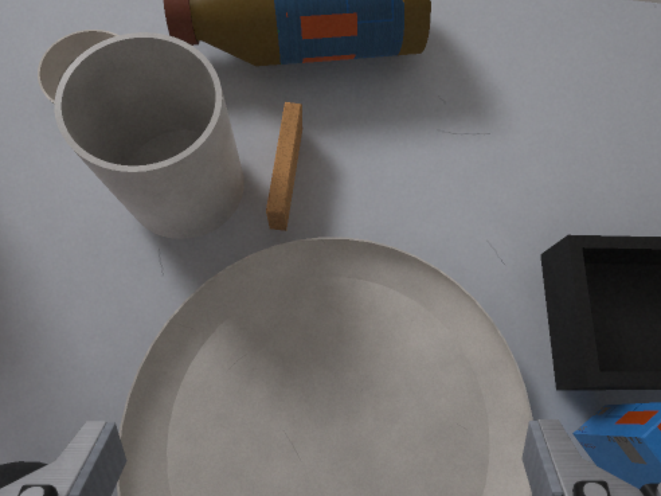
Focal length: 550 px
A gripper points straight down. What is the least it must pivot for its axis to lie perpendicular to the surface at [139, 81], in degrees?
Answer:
90
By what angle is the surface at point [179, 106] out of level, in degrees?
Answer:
89
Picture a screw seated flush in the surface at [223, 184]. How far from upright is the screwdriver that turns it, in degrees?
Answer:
89
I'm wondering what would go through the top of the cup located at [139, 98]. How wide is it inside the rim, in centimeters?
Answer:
6.0
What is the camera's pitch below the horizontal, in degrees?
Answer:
73
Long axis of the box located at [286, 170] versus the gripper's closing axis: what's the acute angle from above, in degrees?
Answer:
84
